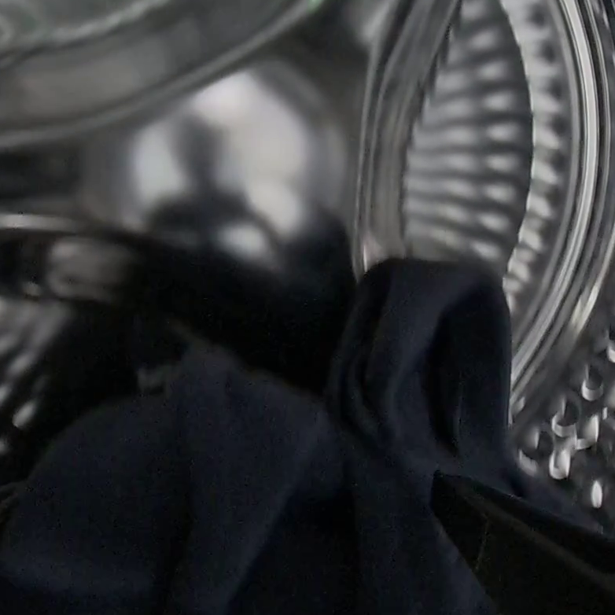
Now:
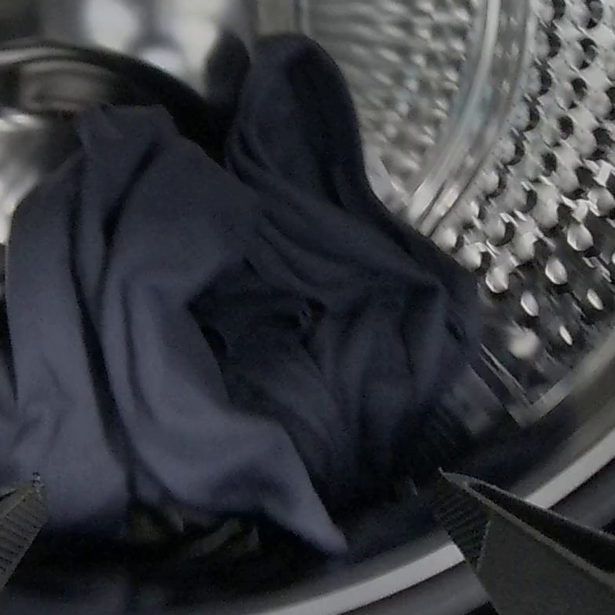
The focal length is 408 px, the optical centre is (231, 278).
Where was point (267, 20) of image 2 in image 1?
[373, 199]
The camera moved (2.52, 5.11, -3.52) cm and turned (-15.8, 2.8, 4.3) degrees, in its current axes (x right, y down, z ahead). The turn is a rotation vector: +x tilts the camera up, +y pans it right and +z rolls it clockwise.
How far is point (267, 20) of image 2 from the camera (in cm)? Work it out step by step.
Match in image 1: (373, 199)
Lens distortion: too large to triangulate
Estimated depth: about 18.3 cm
